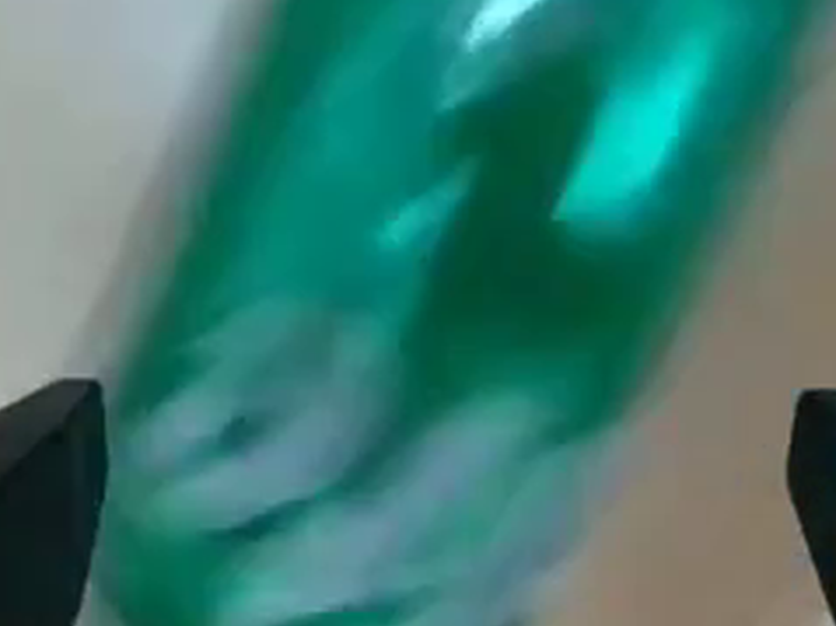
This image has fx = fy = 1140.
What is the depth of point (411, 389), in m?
0.161
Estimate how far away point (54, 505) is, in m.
0.091
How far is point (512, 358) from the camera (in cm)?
16.3
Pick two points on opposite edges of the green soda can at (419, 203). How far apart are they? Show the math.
True size ≈ 7.4 cm
Opposite edges: (228, 121), (675, 313)
Size in pixels = sqrt((675 - 228)^2 + (313 - 121)^2) = 486 px
